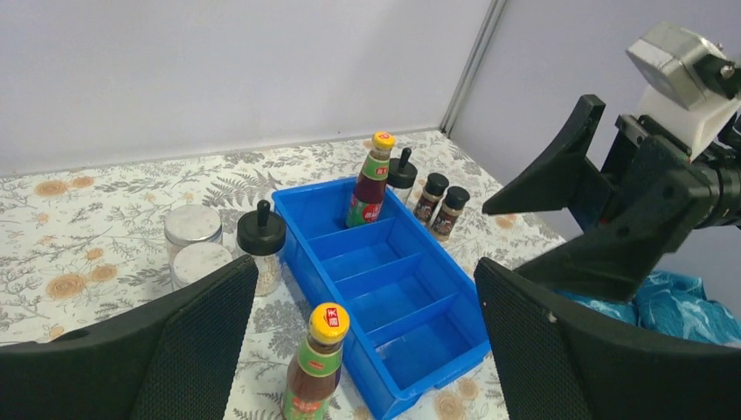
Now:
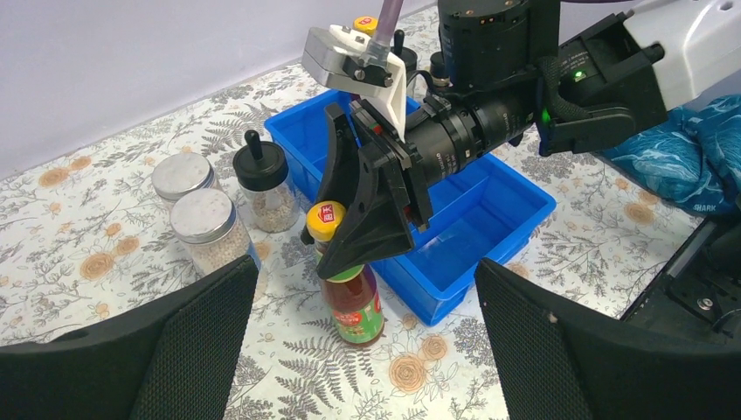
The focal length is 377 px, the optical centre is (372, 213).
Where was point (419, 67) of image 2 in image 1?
[417, 180]
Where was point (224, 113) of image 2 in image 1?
[232, 172]
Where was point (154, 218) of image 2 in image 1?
[139, 252]
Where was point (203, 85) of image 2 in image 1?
[220, 141]
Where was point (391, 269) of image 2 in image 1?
[355, 357]
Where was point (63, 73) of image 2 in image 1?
[102, 102]
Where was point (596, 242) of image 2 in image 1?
hidden
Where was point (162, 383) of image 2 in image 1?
on the gripper
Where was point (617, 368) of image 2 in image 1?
on the gripper
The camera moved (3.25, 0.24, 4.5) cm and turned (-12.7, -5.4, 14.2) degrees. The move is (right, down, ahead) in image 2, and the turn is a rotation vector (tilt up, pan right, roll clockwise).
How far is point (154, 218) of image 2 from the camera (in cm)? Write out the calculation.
Same point in image 1: (139, 252)
Lens distortion: small
Without the rotation = (139, 252) rotated by (12.7, 5.4, -14.2) degrees = (193, 217)
Shift in x = 193 − 154 = 39 px
Pixels from centre = 193 − 372 = -179 px
Depth = (focal length × move right − pixels from centre × move ahead) ÷ shift = (377 × 3.25 − (-179) × 4.5) ÷ 39 = (1225.25 − (-805.5)) ÷ 39 = 2030.75 ÷ 39 = 52.1 cm
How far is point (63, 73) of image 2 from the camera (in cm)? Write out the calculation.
Same point in image 1: (102, 102)
Lens distortion: small
Without the rotation = (102, 102) rotated by (12.7, 5.4, -14.2) degrees = (107, 84)
Shift in x = 107 − 63 = 44 px
Pixels from centre = 107 − 372 = -265 px
Depth = (focal length × move right − pixels from centre × move ahead) ÷ shift = (377 × 3.25 − (-265) × 4.5) ÷ 44 = (1225.25 − (-1192.5)) ÷ 44 = 2417.75 ÷ 44 = 54.9 cm
